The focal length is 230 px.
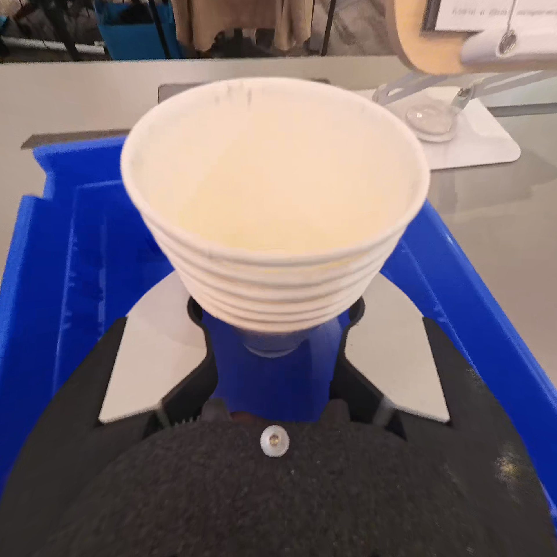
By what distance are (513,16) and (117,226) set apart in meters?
0.318

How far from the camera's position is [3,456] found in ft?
0.272

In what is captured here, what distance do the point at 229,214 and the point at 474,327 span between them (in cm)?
13.6

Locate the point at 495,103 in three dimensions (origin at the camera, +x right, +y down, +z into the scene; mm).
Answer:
(342, -276, 368)

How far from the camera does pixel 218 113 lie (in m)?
0.091

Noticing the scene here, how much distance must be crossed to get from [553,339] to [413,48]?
271 mm

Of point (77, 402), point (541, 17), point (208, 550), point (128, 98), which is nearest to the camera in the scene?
point (208, 550)

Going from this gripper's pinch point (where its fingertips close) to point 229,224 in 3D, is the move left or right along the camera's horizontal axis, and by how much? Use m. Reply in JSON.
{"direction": "left", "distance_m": 0.023}

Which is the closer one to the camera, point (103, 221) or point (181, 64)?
point (103, 221)

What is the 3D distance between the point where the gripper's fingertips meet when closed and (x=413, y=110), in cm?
35.0

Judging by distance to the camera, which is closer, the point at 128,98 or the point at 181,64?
the point at 128,98

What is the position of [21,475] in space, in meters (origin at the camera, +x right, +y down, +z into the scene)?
(-0.052, 0.040, 0.047)

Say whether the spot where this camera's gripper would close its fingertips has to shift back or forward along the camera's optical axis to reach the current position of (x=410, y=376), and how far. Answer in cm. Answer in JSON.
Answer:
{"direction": "back", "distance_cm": 7.7}

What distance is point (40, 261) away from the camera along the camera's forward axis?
0.116 metres

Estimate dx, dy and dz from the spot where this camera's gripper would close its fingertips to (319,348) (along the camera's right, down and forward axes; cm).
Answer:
(3.6, 6.8, 5.3)

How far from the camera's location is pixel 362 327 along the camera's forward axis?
82mm

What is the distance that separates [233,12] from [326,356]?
157.2cm

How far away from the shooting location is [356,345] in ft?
0.246

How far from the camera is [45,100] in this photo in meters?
0.305

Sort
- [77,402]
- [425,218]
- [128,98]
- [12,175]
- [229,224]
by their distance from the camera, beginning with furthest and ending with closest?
1. [128,98]
2. [12,175]
3. [425,218]
4. [229,224]
5. [77,402]

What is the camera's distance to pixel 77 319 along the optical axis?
0.418ft

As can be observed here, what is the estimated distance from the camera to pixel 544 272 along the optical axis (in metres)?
0.243

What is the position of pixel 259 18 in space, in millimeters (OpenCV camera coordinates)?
(-94, -1271, 1143)

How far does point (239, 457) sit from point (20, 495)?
42mm

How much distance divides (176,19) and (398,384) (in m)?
1.607

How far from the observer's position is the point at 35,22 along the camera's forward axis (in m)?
1.670

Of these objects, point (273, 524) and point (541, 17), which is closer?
point (273, 524)
